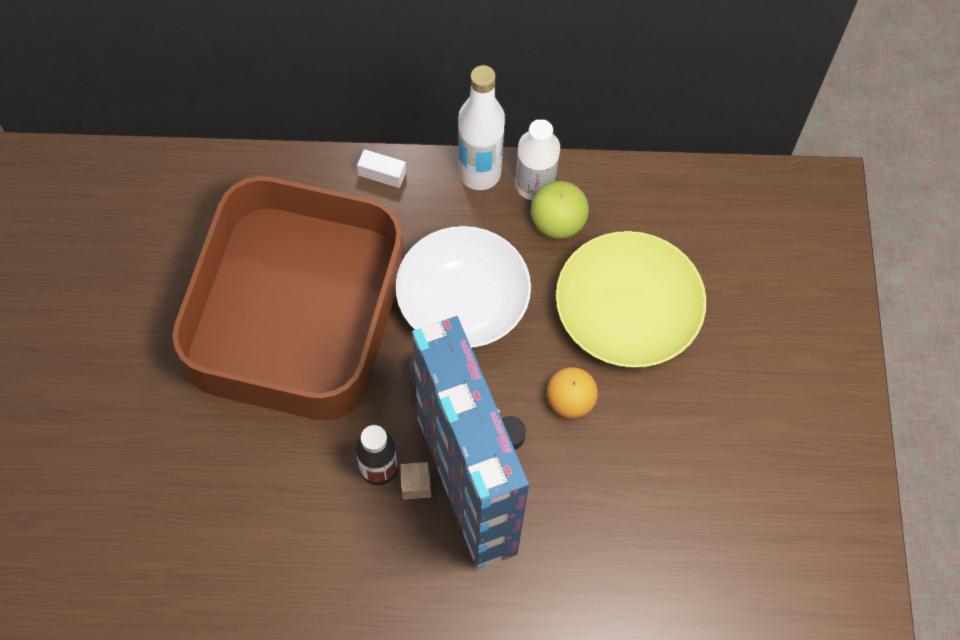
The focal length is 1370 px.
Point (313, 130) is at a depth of 8 feet.
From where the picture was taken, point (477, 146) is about 6 feet away.
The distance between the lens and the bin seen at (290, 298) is 6 feet.
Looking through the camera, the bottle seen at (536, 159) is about 6 feet away.
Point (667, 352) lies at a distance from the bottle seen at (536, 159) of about 1 foot.
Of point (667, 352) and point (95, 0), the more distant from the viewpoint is point (95, 0).
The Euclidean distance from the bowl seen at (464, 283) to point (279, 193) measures 1 foot.
